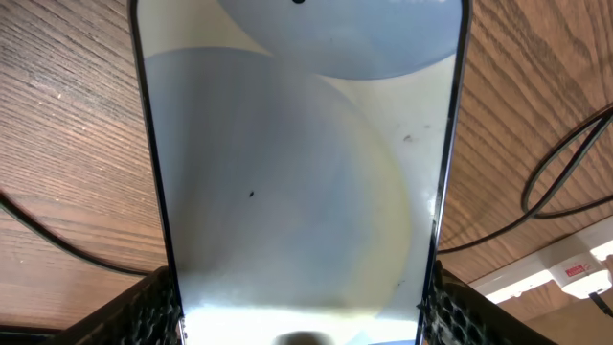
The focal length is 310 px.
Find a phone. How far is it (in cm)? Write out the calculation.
Location: (301, 89)
Edge pixels: (154, 172), (447, 172)
Size in pixels = 447 − 154 = 293 px
Physical size ≈ 7.4 cm
Distance = focal length × physical size / size in pixels = 310 × 7.4 / 293 = 7.8 cm
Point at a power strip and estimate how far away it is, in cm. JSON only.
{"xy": [565, 263], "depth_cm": 36.1}
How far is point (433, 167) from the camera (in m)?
0.078
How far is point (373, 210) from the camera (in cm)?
8.2
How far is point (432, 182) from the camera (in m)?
0.079
